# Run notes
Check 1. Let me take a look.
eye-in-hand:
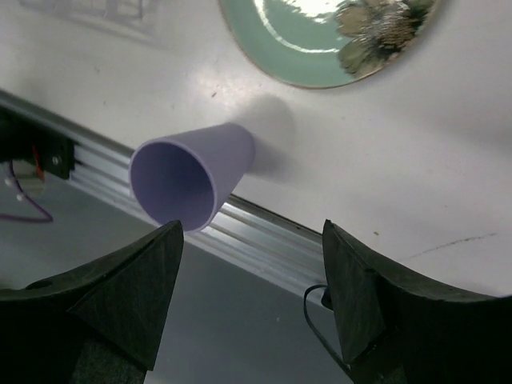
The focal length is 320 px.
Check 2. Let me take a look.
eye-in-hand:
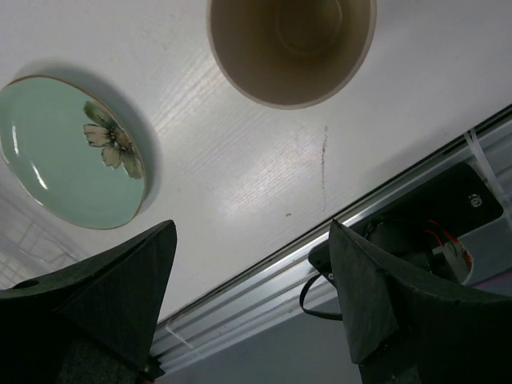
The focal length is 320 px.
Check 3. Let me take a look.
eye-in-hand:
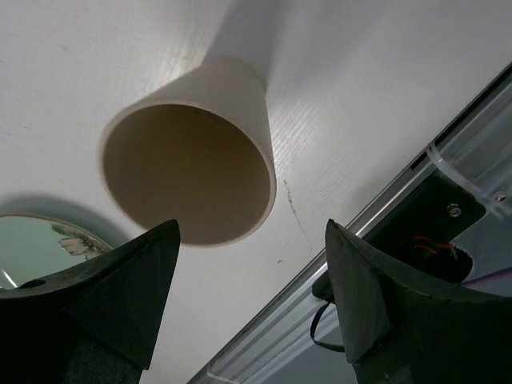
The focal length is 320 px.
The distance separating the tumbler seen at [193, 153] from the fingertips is 10.3 cm.
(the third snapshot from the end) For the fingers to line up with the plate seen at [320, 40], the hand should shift 5.8 cm to the right.
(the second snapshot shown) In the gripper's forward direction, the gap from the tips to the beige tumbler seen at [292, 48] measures 19.7 cm.
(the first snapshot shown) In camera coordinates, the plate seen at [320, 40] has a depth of 29.3 cm.
